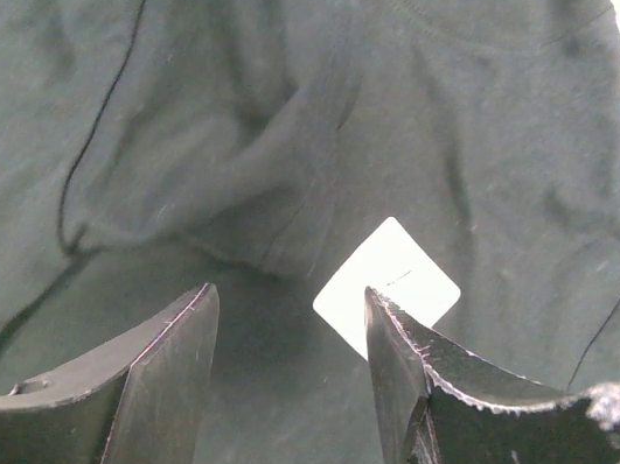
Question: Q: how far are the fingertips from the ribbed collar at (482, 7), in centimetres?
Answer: ~16.0 centimetres.

